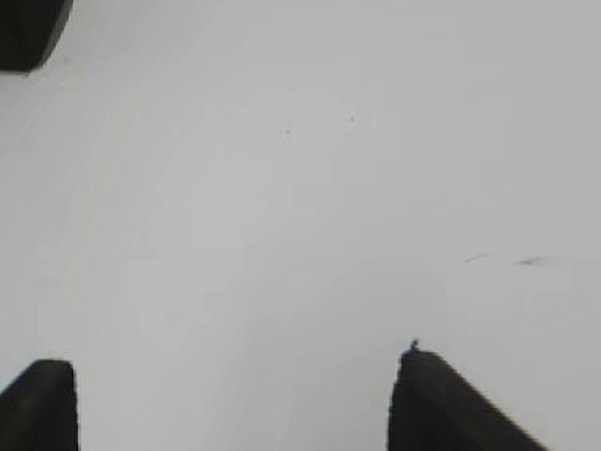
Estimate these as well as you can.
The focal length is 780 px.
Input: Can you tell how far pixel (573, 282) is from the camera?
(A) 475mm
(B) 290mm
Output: B
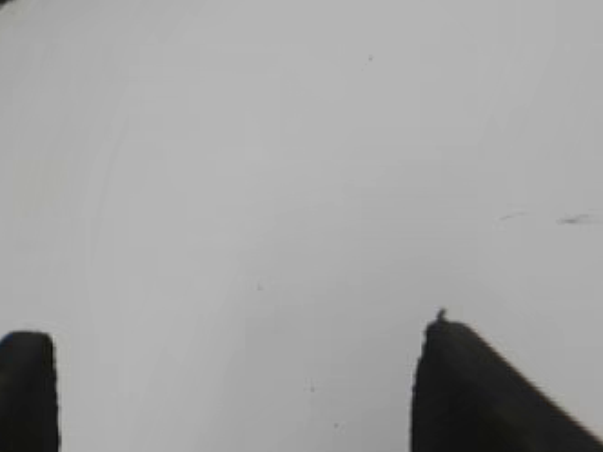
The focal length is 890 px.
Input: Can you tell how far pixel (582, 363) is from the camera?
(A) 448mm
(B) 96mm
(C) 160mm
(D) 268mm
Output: D
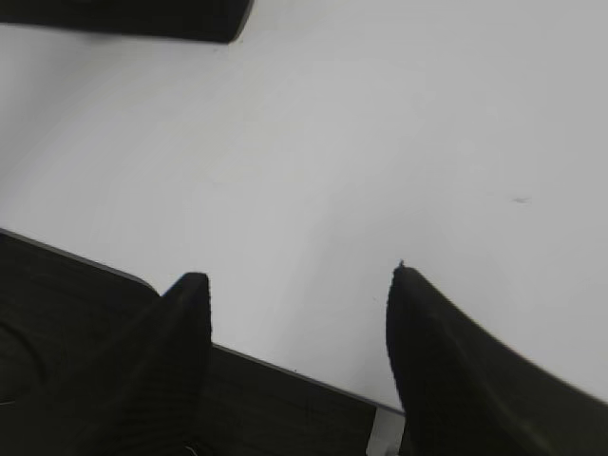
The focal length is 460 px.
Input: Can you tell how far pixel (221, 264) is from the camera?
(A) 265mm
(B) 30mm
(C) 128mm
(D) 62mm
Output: A
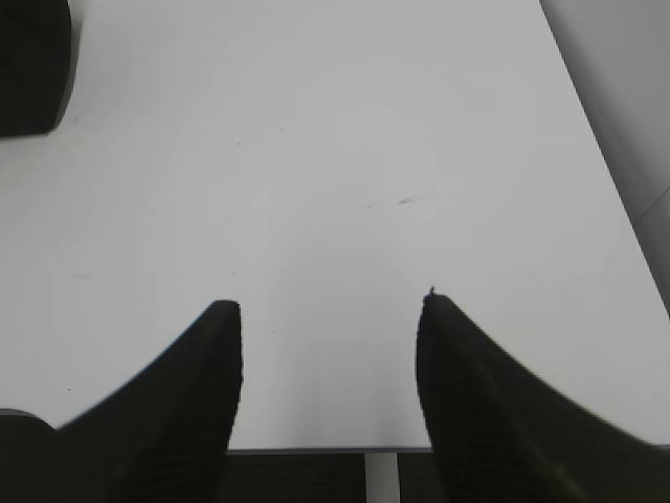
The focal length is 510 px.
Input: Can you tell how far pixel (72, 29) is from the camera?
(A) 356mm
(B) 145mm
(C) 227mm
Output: A
